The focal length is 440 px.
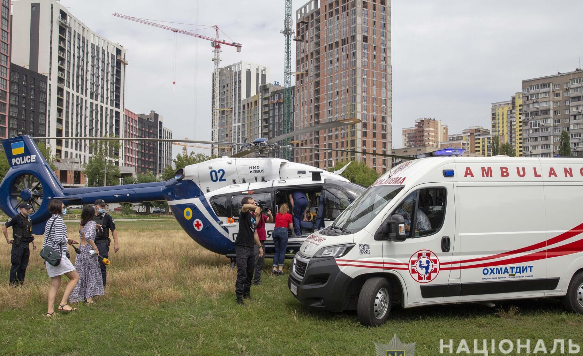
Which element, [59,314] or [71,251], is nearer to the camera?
[59,314]

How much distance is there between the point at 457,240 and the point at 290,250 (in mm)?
5187

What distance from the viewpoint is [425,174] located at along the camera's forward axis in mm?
6815

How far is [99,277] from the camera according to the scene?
8.08 metres

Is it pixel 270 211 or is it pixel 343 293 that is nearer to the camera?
pixel 343 293

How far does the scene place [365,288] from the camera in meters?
6.30

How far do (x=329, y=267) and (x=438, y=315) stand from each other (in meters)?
2.03

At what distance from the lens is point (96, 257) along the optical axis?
7965 mm

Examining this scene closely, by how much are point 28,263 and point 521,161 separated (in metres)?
10.5

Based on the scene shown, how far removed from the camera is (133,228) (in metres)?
31.9

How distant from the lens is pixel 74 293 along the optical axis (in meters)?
7.69

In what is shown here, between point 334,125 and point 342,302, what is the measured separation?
14.7ft

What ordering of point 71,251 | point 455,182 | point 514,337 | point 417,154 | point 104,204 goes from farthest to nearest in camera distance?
point 71,251, point 104,204, point 417,154, point 455,182, point 514,337

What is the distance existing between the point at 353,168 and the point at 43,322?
231ft

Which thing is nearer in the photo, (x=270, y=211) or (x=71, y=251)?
(x=270, y=211)

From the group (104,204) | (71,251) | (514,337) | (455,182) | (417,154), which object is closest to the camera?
(514,337)

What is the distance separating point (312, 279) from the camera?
6540 millimetres

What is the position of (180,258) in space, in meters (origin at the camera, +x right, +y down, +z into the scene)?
(-3.37, 2.44, 13.44)

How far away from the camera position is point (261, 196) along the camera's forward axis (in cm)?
1152

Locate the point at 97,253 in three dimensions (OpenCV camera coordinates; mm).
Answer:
(-3463, 1355, 7943)

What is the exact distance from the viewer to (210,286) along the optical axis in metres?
8.81

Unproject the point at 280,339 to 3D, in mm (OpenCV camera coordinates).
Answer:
(-143, 2136, 5784)

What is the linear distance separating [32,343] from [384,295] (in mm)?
4800
